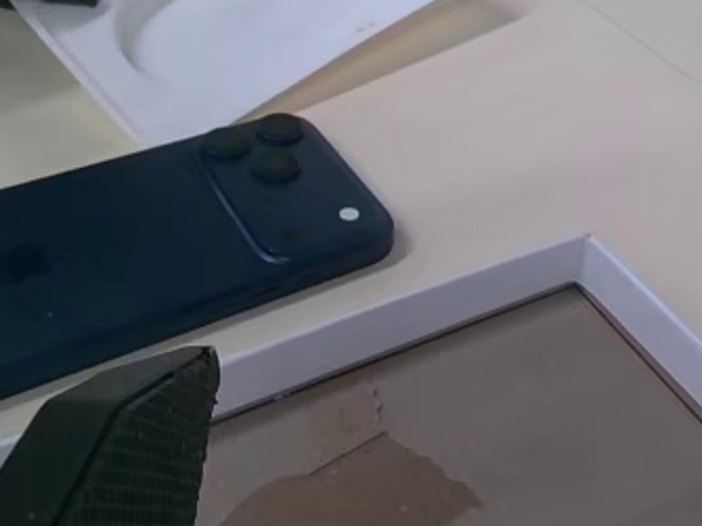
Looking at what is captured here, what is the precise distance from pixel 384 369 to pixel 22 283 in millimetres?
104

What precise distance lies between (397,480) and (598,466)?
0.050 m

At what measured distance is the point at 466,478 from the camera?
196mm

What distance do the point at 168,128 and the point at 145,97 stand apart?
0.018 m

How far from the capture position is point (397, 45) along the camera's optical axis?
13.55 inches

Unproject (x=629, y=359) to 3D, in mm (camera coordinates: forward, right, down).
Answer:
(221, 77, 27)

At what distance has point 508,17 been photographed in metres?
0.365

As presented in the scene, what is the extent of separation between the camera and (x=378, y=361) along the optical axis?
225 mm

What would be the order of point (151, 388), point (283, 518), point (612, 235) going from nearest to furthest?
1. point (151, 388)
2. point (283, 518)
3. point (612, 235)

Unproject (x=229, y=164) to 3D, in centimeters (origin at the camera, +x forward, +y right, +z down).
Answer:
(27.1, -3.8, -3.1)

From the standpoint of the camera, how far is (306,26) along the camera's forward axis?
34.0 centimetres

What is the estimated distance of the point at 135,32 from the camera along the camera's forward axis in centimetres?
33.6

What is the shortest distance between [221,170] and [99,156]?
5.4 centimetres

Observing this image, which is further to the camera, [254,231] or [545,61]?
[545,61]

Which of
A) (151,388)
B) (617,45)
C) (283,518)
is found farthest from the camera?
(617,45)

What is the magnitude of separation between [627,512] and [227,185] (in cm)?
15.3

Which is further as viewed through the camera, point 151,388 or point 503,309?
point 503,309

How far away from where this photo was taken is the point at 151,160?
27.3 cm

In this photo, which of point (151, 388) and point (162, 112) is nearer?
point (151, 388)

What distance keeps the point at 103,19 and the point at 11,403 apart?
172 millimetres

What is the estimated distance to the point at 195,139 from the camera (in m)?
0.279

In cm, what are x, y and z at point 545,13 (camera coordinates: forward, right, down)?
(36.8, 8.7, -11.1)

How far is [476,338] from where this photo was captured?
228 millimetres
